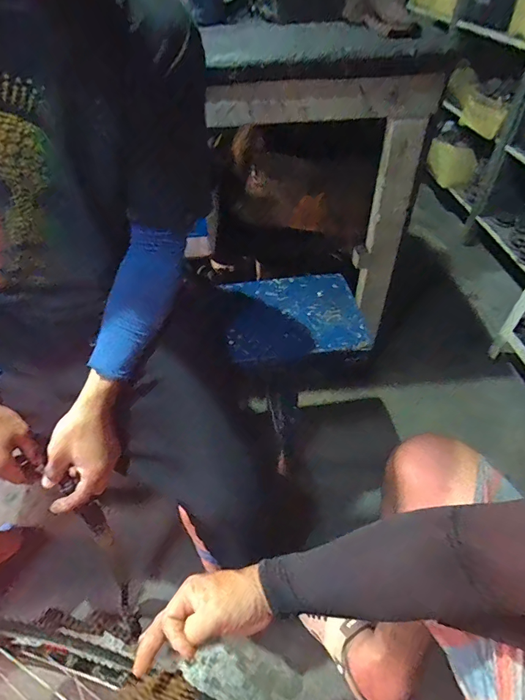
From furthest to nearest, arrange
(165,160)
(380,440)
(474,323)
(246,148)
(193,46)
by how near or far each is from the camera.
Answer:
(474,323)
(380,440)
(246,148)
(165,160)
(193,46)

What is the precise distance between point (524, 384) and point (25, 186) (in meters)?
1.29

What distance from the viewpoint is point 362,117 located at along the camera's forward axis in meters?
0.74

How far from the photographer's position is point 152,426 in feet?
1.82

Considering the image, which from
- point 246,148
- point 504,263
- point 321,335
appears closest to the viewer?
point 321,335

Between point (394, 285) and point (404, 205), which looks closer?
point (404, 205)

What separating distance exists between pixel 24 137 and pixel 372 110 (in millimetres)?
579

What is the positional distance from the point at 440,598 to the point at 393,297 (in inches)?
43.63

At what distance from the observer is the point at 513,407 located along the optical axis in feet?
3.72

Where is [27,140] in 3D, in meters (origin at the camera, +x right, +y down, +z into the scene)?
(-0.267, -0.238, 0.445)

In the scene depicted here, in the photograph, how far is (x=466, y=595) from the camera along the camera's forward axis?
369 mm

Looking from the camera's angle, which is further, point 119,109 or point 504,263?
point 504,263

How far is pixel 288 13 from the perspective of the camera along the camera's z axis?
74.3 centimetres

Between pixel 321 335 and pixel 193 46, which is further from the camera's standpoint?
pixel 321 335

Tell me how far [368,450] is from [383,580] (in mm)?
717

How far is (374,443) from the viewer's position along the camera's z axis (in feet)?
3.65

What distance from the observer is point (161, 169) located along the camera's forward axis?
0.51 m

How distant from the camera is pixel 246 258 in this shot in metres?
1.13

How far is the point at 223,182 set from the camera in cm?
94.8

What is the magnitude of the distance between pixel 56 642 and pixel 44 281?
0.58 metres

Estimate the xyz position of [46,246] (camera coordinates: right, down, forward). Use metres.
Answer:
(-0.290, -0.139, 0.524)

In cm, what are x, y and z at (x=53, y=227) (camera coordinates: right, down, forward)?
(-27.3, -16.0, 51.2)

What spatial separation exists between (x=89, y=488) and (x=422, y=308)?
3.963ft
